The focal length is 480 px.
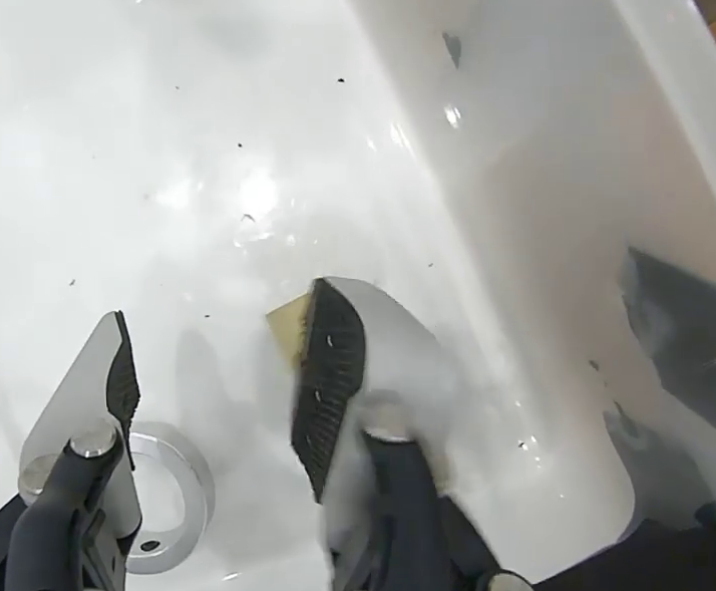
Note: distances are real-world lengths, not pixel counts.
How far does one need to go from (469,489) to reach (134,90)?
17.8cm

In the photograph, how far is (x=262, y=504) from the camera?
0.539 ft

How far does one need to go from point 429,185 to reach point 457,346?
53mm

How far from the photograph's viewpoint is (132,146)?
16.3cm

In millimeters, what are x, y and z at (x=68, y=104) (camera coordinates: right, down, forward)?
(-105, -70, 162)

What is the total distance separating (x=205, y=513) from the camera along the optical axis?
0.156m

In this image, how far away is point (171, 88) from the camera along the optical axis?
163 millimetres

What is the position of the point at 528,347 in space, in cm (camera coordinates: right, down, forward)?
(5.2, 1.7, 16.5)

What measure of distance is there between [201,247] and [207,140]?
0.037m

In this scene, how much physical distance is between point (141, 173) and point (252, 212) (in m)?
0.043

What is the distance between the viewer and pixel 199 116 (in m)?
0.163

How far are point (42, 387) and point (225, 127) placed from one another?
11.7 cm

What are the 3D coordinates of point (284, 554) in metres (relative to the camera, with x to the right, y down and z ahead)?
(-0.026, 0.091, 0.164)

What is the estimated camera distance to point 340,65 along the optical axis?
164 mm

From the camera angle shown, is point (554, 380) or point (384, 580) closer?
point (384, 580)

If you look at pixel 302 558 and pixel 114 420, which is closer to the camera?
pixel 114 420

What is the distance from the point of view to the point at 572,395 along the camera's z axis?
163 mm

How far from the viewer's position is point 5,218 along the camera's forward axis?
0.162m

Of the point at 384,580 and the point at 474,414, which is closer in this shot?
the point at 384,580

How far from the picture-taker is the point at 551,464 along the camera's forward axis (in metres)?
0.165

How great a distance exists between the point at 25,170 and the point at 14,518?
14.3 cm
